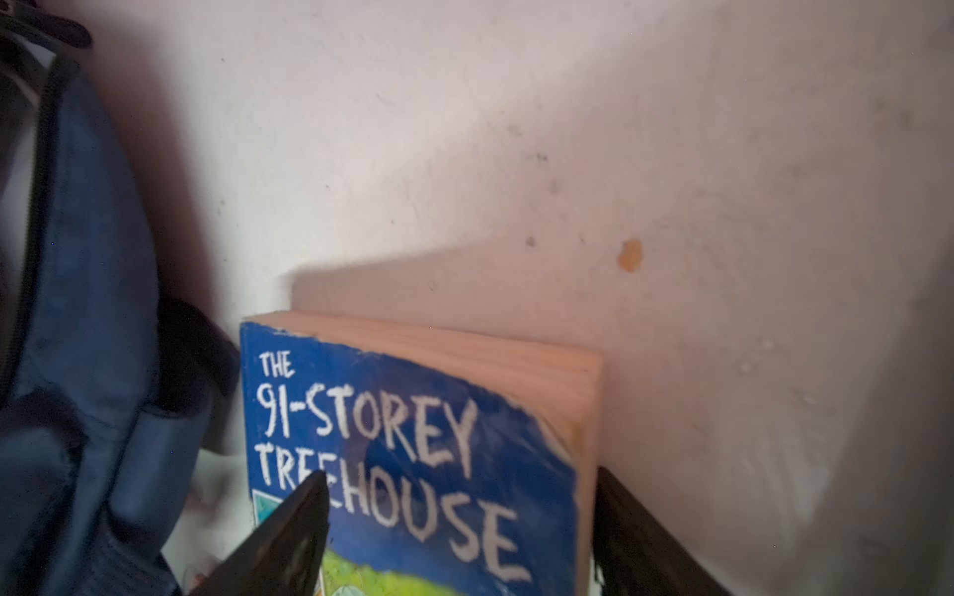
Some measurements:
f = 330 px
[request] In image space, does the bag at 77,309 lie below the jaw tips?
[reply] No.
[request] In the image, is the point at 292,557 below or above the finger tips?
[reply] The point at 292,557 appears below the finger tips in the image.
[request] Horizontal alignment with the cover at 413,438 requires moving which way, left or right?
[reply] For the cover at 413,438, it's left.
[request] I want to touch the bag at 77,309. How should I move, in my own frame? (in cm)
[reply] The bag at 77,309 is 16.1 centimetres to the left, 1.9 centimetres up and 6.5 centimetres forward.
